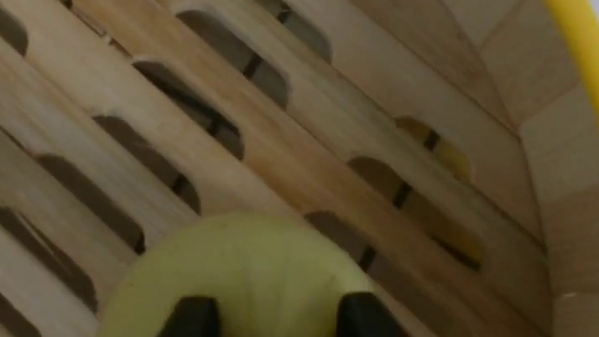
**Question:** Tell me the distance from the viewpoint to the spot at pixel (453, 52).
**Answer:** 6.9 inches, roughly.

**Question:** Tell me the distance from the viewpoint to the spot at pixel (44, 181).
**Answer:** 6.4 inches, roughly.

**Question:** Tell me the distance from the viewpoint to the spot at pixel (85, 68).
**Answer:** 6.7 inches, roughly.

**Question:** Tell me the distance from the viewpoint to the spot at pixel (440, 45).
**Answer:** 6.9 inches, roughly.

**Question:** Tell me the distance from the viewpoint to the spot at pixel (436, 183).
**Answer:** 6.7 inches, roughly.

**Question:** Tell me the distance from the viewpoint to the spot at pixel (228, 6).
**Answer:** 6.9 inches, roughly.

